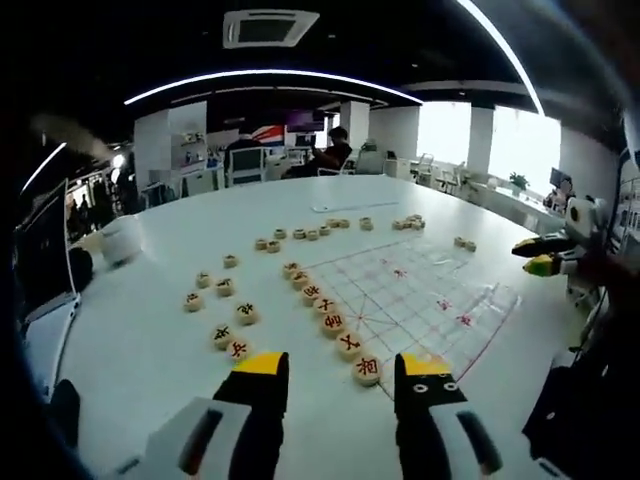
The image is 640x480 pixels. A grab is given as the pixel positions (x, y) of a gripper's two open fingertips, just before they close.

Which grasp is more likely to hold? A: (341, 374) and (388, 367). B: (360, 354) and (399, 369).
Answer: A

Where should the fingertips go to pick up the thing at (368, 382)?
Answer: [[340, 375], [390, 367]]

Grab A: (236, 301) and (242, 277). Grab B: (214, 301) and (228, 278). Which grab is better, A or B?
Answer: B

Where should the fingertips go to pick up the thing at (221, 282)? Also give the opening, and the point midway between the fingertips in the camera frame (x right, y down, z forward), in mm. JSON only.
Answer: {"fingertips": [[211, 289], [240, 289]], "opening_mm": 45, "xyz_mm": [-149, 40, 255]}

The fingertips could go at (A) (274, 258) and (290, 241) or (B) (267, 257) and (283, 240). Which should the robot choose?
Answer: B

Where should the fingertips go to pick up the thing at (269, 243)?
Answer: [[246, 253], [281, 239]]

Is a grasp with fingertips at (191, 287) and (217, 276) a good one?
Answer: Yes

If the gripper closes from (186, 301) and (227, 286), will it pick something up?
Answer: No

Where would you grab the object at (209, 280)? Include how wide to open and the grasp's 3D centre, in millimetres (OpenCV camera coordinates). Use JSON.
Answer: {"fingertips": [[191, 287], [217, 276]], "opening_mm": 45, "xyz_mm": [-193, 33, 266]}

